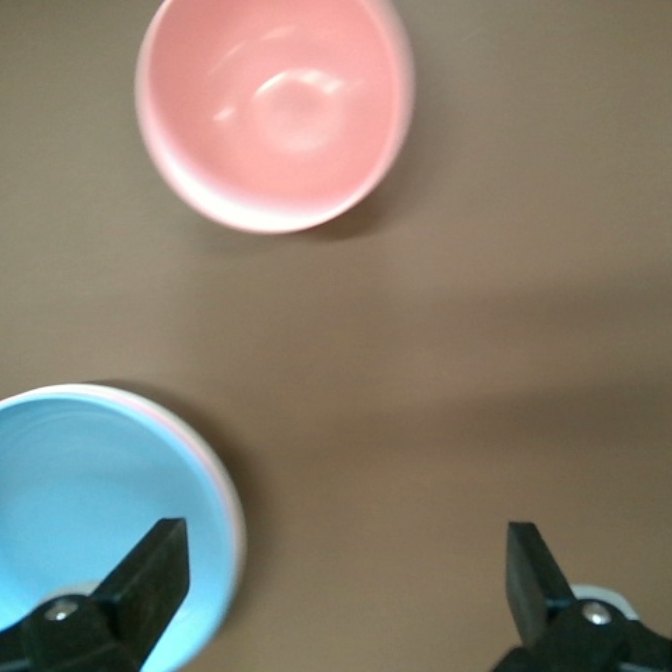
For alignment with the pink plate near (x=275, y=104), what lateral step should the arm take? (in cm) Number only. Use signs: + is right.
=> -5.4
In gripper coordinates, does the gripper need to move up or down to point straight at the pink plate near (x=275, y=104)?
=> up
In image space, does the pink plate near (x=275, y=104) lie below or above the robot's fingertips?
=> above
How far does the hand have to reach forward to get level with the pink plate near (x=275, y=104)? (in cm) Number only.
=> 17.6
